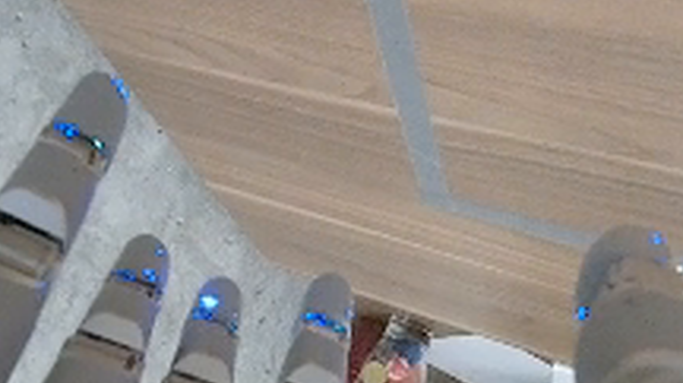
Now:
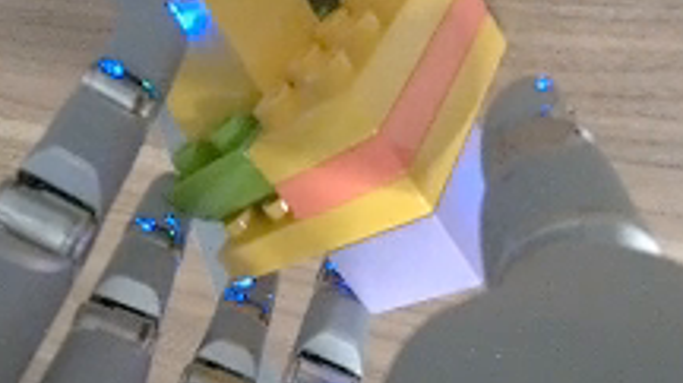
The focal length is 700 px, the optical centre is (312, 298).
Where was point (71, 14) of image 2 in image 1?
out of view
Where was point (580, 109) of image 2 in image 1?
out of view
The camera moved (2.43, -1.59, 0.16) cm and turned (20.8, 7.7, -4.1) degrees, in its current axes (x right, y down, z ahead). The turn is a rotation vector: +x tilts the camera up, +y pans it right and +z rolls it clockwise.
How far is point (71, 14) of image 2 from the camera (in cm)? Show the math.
Same point in image 1: out of view, so can't triangulate
Estimated depth ≈ 23.0 cm
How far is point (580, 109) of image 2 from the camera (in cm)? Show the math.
Same point in image 1: out of view, so can't triangulate
Estimated depth ≈ 18.2 cm
